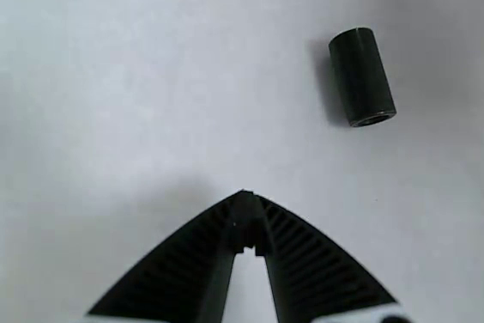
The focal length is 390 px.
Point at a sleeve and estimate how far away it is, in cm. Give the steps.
Position in the image: (363, 76)
Opposite edges: (336, 84), (383, 70)
Size in the image = √((383 − 336)² + (84 − 70)²) = 49 px
Real size ≈ 1.8 cm
Distance from the camera = focal length × real size ÷ size in the image = 390 × 1.8 ÷ 49 = 14.3 cm
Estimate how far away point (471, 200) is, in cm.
14.7
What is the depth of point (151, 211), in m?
0.153
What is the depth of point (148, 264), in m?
0.096
